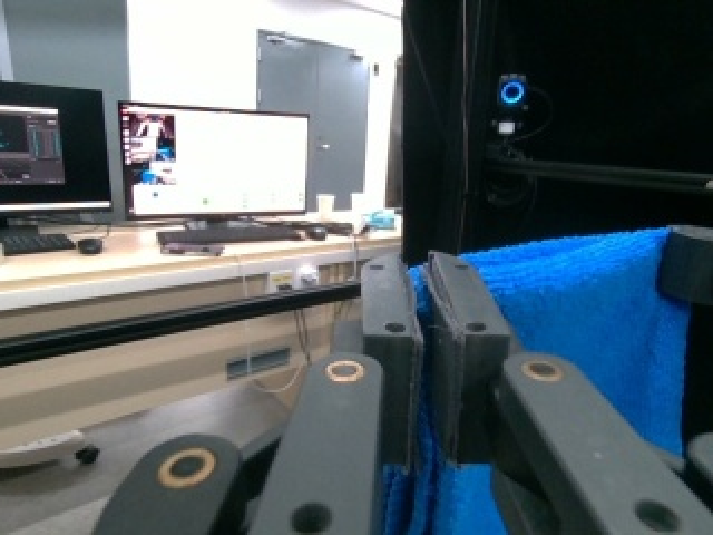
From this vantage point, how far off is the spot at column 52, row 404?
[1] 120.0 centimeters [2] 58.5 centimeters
1
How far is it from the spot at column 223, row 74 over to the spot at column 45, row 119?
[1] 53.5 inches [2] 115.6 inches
2
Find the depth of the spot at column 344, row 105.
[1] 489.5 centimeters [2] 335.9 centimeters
1
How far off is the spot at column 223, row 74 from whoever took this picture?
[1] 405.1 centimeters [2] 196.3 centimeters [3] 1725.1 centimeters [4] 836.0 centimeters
1
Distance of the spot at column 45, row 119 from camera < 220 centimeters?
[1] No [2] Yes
2
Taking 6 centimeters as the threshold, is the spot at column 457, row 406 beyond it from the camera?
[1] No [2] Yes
2
